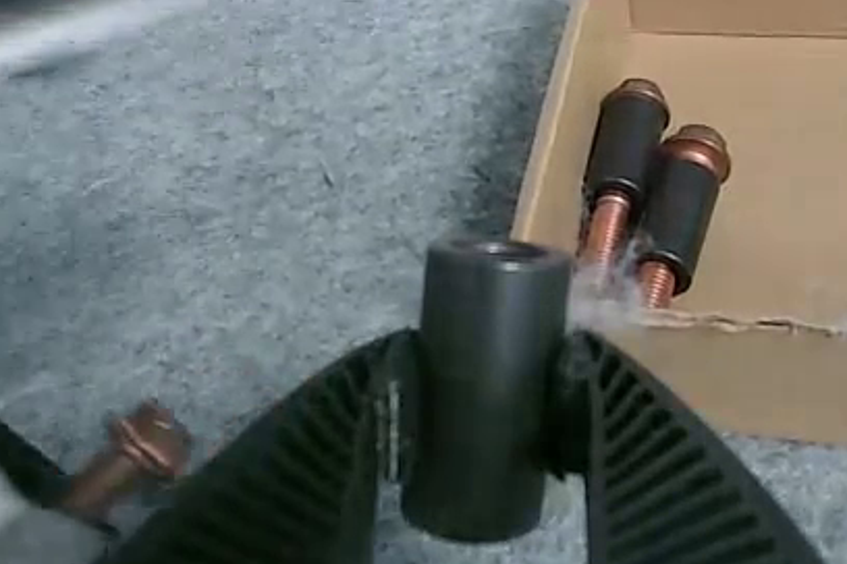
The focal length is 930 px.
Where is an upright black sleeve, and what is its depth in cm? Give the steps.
Location: (484, 407)
Edges: (464, 542), (499, 242)
Apparent size = √((499 − 464)² + (542 − 242)²) = 302 px
Physical size ≈ 3.8 cm
Depth = focal length × physical size ÷ apparent size = 930 × 3.8 ÷ 302 = 11.7 cm
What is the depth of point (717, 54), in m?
0.31
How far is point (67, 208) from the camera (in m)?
0.29
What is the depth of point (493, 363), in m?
0.12
